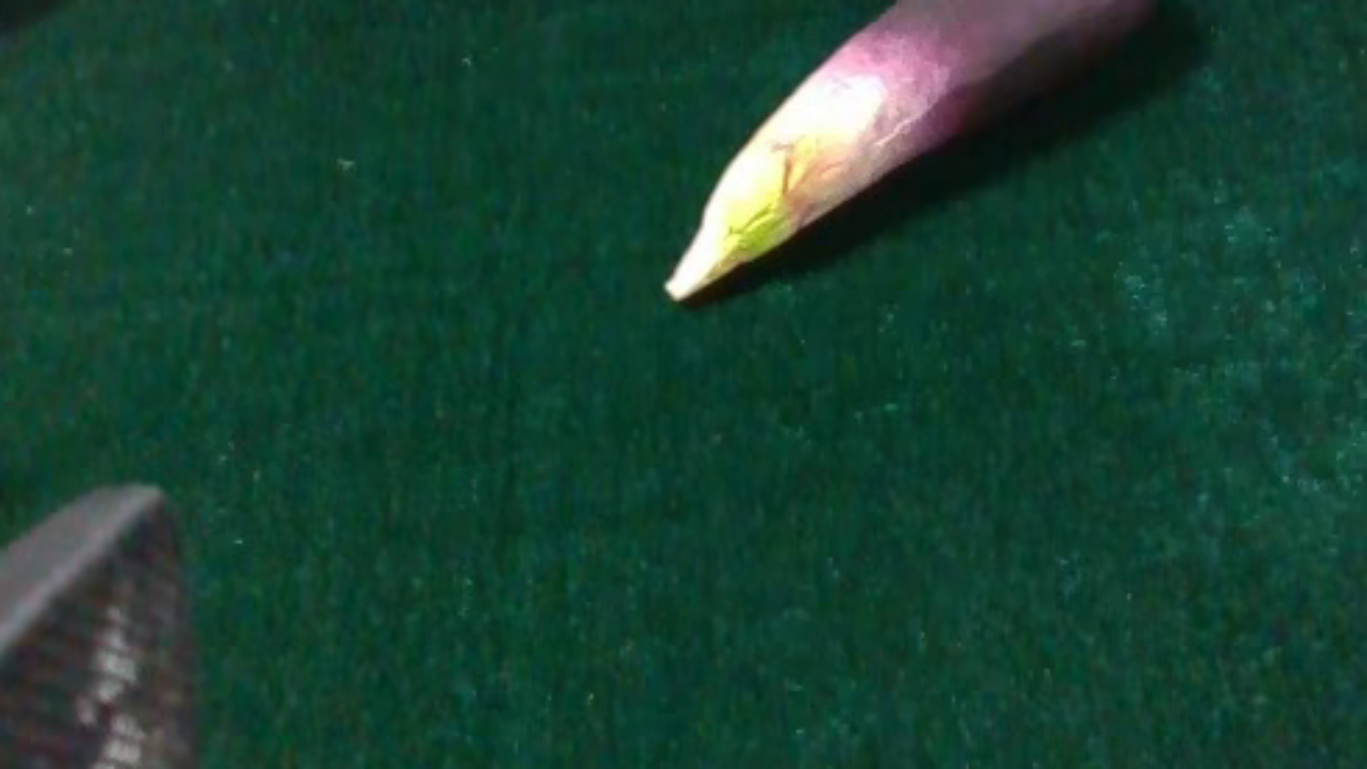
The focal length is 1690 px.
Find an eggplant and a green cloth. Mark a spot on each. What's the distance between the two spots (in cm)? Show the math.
Eggplant: pixel (914, 84), depth ≈ 46.7 cm
Green cloth: pixel (1237, 408), depth ≈ 43.6 cm
Difference in the image plane ≈ 11.6 cm
Depth difference = 46.7 - 43.6 = 3.1 cm
Total distance = sqrt(difference in the image plane^2 + depth difference^2) = sqrt(11.6^2 + 3.1^2) = 12.0 cm
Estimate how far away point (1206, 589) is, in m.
0.405
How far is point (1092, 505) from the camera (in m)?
0.420
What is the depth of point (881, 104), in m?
0.465
